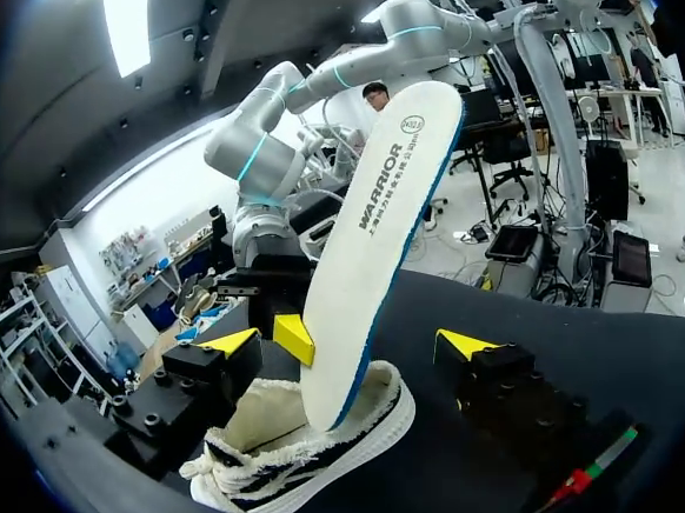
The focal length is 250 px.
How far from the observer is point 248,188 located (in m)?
0.358

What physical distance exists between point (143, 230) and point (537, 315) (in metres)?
4.794

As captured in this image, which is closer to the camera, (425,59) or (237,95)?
(425,59)

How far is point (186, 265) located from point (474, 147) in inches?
161.12

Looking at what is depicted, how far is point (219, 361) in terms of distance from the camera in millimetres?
72

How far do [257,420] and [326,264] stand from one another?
170 mm

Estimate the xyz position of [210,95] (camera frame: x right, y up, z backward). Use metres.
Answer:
(-2.441, 2.876, -3.349)

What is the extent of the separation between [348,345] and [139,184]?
4.834 meters

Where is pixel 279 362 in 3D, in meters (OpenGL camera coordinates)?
(-0.095, -0.160, -0.341)

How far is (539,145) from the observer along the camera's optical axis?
6.707ft

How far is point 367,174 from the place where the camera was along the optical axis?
0.470ft

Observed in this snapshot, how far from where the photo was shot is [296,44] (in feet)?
10.610

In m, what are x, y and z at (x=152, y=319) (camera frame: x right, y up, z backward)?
(-3.129, -1.071, -3.125)

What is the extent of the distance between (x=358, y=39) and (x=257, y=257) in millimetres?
4898

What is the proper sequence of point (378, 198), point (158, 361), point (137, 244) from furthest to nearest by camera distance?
point (137, 244), point (158, 361), point (378, 198)

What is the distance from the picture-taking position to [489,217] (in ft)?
5.438

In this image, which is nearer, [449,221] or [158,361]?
[158,361]

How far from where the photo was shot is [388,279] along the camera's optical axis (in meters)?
0.113

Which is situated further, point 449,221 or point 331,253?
point 449,221

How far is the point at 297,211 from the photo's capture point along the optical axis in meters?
1.346

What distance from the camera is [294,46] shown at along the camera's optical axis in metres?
3.308

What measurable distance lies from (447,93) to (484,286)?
1.341m

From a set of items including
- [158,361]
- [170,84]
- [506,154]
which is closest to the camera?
[158,361]
